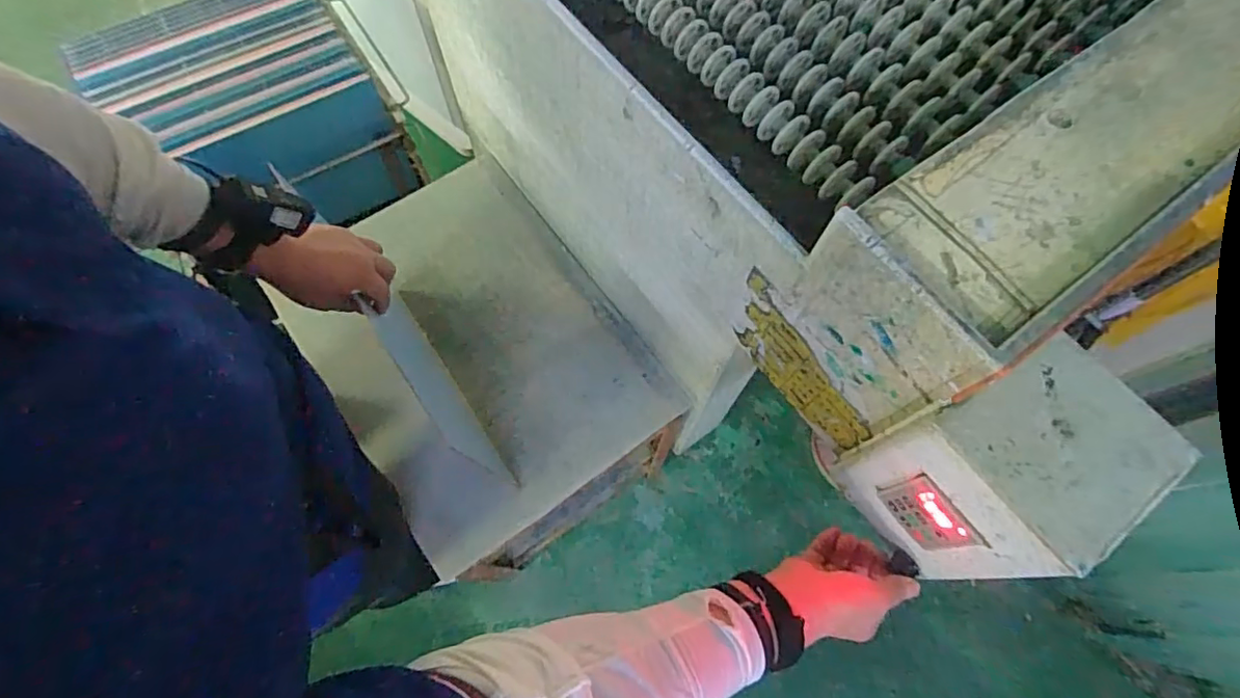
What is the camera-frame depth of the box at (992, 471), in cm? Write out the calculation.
Opposite edges: (903, 551), (1153, 408)
True span parallel to the image plane ~ 23.4 cm
Apparent span = sqrt((1153 - 903)**2 + (551 - 408)**2) = 288 px
Focal length ~ 590 px
Depth = focal length * true span / apparent span = 590 * 23.4 / 288 = 47.9 cm
